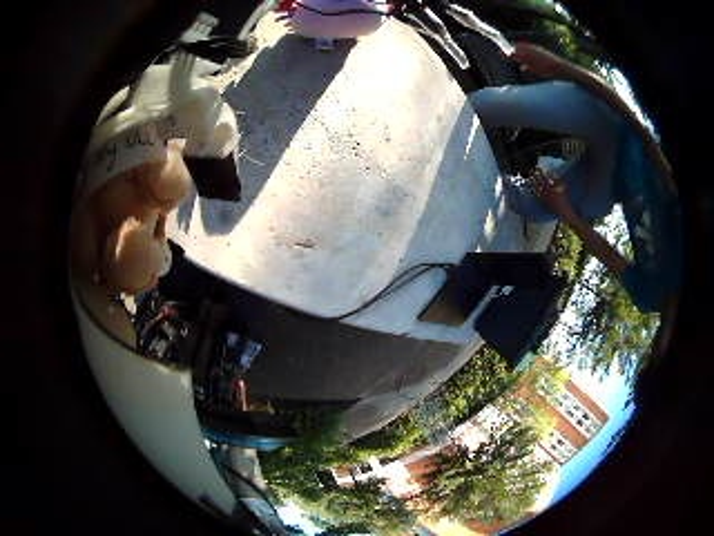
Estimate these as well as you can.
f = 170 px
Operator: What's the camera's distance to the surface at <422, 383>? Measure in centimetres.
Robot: 233.4 centimetres
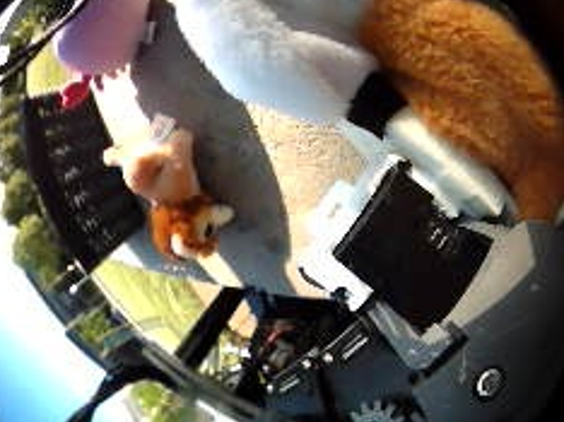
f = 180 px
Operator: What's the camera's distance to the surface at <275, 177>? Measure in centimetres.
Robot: 16.8 centimetres
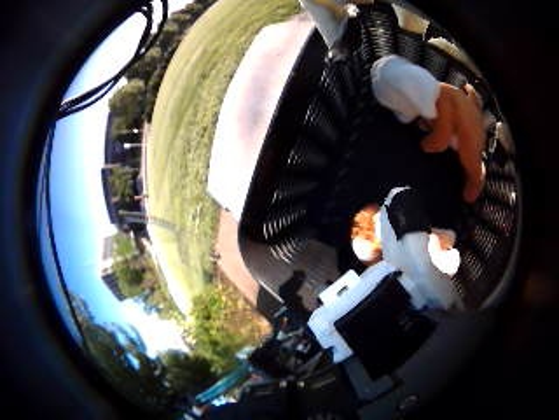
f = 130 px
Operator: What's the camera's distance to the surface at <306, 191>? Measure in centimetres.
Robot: 17.8 centimetres
